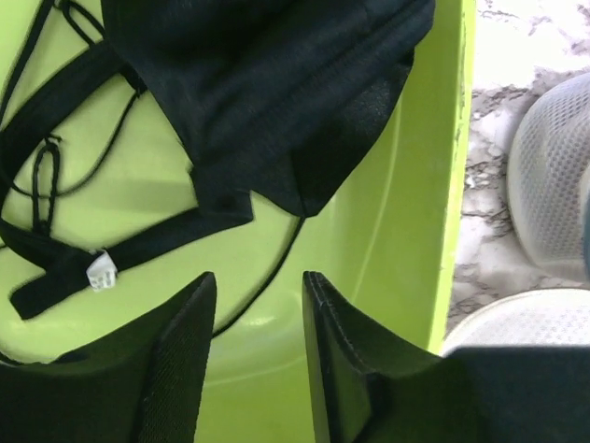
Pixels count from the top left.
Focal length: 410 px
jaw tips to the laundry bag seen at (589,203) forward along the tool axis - 0.068 m
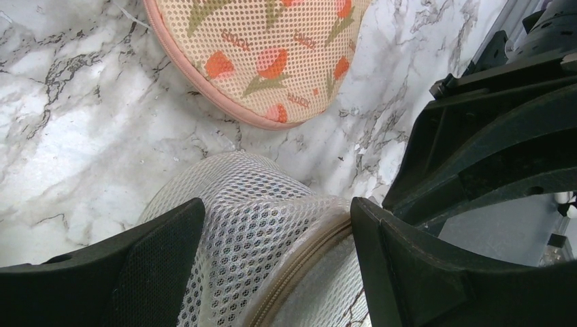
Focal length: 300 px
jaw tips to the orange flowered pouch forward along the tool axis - 0.121 m
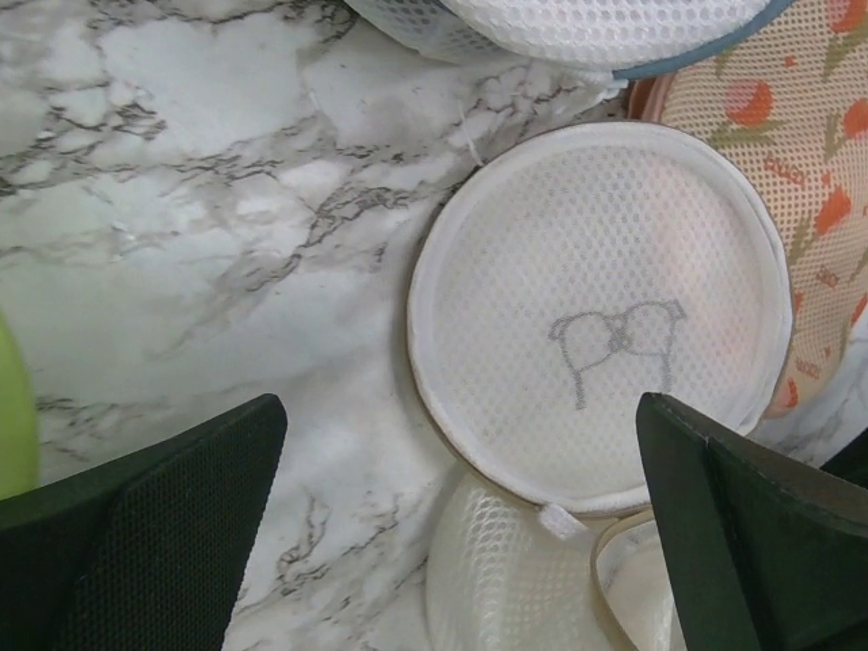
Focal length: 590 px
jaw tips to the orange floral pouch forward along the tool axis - 0.163 m
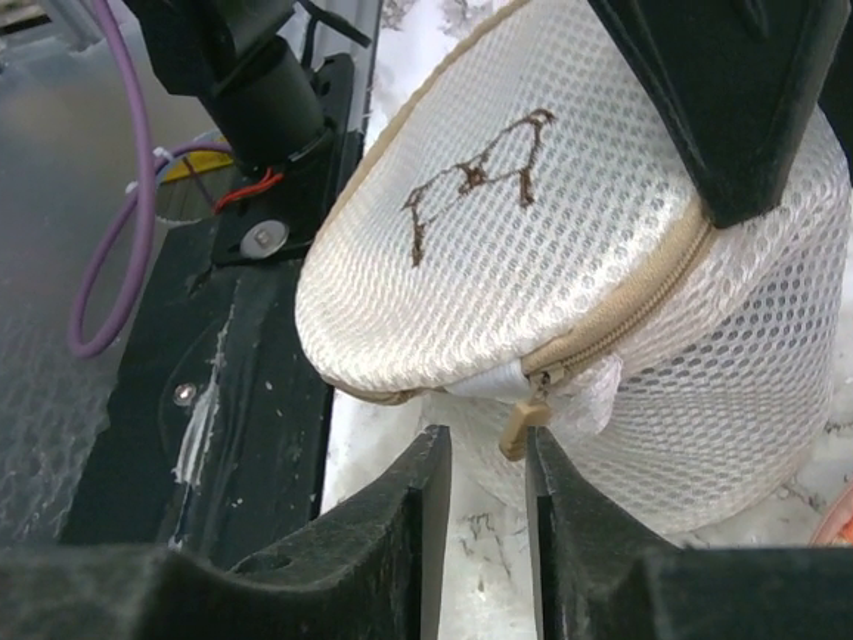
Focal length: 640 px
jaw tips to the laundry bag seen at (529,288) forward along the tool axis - 0.027 m
